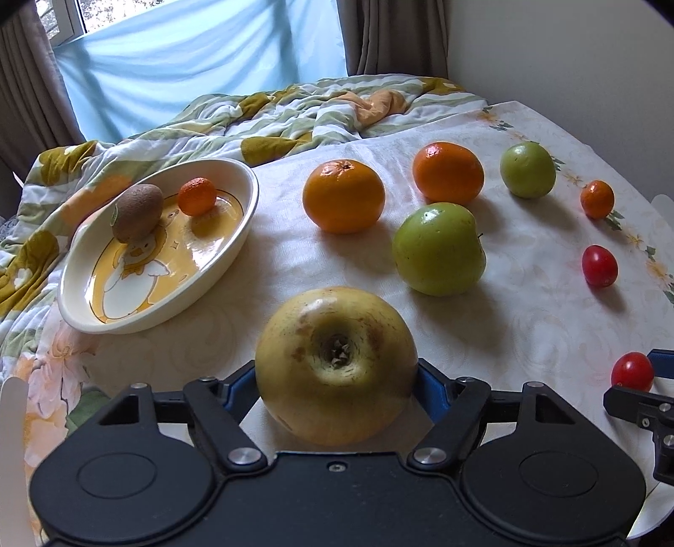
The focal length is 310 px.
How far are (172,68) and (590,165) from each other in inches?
59.41

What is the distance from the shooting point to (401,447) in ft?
0.442

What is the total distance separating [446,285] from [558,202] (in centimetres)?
17.8

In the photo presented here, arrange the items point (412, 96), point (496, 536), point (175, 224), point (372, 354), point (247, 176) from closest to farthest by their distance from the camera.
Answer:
point (496, 536) < point (372, 354) < point (247, 176) < point (175, 224) < point (412, 96)

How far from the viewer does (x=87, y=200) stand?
610mm

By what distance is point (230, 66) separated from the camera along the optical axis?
1068 mm

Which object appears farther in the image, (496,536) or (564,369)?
(564,369)

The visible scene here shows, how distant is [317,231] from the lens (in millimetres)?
229

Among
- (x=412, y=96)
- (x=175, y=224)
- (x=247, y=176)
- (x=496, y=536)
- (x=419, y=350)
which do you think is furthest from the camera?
(x=412, y=96)

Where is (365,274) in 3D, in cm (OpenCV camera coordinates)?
(1.7, -1.2, 20.0)

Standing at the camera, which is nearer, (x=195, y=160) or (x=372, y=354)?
(x=372, y=354)

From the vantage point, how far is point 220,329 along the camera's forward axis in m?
0.187

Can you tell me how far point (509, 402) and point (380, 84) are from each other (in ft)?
3.837

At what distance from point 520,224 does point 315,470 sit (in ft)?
0.773

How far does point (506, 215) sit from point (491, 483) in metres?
0.227

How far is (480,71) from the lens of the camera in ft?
2.925

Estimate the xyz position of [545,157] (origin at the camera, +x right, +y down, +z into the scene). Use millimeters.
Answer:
(177, -117, 205)

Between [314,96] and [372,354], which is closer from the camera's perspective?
[372,354]

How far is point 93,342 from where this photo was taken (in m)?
0.190

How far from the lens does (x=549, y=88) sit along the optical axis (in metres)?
0.639

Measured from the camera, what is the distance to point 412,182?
0.256 metres

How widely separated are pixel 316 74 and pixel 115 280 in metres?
1.441

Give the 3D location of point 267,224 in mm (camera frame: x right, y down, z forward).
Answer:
(-56, -56, 242)
